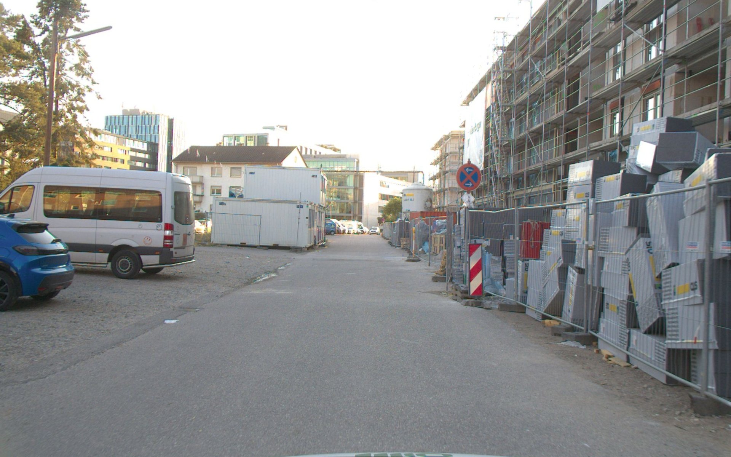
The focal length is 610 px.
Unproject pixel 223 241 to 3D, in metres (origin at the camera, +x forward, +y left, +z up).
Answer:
(38.74, 9.34, -1.01)

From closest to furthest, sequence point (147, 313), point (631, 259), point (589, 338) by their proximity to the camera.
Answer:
point (631, 259), point (589, 338), point (147, 313)

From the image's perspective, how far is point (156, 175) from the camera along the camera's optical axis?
15.5 metres

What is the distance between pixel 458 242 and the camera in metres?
17.6

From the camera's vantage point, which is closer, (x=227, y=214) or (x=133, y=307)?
(x=133, y=307)

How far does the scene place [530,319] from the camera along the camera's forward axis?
446 inches

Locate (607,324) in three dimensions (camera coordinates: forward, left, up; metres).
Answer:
(8.25, -3.16, -1.28)

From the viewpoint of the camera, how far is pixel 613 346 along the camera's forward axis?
26.4 ft

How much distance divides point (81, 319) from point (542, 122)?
2615 centimetres

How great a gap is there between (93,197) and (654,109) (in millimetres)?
18342

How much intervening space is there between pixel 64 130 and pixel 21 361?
1791 inches

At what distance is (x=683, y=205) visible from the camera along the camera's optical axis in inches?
268

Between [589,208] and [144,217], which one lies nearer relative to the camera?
[589,208]

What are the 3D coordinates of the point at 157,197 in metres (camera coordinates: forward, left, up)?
(15.32, 5.33, 0.65)

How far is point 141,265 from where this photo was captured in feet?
51.2

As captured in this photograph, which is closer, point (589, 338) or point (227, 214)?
point (589, 338)

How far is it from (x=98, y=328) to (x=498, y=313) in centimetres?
703

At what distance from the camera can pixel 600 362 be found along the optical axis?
7.55 meters

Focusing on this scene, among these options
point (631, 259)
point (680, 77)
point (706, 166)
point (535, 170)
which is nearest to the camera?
point (706, 166)

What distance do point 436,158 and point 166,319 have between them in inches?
2800

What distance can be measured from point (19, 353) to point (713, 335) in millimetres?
7314

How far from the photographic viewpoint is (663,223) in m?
6.80

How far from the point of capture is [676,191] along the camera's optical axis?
22.6 feet
